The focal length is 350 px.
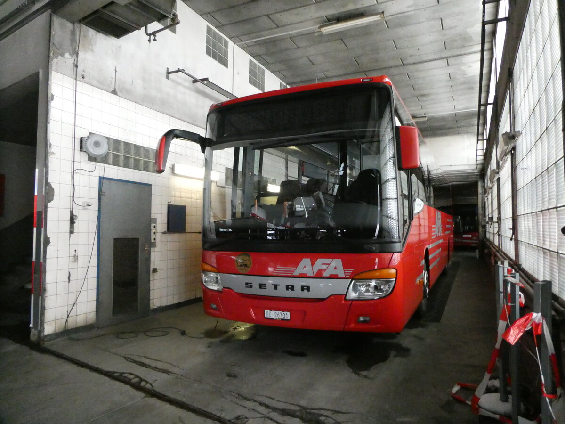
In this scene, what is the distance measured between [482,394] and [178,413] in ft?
7.21

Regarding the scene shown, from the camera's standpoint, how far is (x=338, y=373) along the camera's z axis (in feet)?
10.6

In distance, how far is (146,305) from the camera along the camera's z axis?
206 inches

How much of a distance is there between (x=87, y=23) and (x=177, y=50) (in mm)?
1612

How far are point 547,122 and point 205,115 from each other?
17.4 ft

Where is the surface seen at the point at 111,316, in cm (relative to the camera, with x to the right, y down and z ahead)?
(-232, 142, 475)

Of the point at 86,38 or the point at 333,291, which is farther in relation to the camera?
the point at 86,38

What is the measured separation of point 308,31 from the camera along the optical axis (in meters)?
6.84

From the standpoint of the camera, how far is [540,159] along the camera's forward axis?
329cm

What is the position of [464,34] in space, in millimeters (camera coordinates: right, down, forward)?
(3567, -3483, 6871)

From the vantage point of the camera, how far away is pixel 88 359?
360 centimetres

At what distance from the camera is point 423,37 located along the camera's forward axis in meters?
6.98

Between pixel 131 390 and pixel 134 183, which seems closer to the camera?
pixel 131 390

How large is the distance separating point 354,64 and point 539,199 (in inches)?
234

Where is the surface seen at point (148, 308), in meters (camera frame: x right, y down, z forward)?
(-2.02, 1.45, 5.27)

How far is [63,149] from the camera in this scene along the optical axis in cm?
420

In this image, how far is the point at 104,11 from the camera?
4.20 meters

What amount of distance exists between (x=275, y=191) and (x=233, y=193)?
0.44 metres

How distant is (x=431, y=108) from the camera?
1087 cm

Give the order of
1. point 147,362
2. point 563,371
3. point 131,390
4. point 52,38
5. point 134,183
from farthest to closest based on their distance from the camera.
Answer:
point 134,183, point 52,38, point 147,362, point 131,390, point 563,371

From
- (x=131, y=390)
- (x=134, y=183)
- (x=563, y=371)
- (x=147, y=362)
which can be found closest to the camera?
(x=563, y=371)

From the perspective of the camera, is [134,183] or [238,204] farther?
[134,183]

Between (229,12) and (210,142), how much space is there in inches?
148
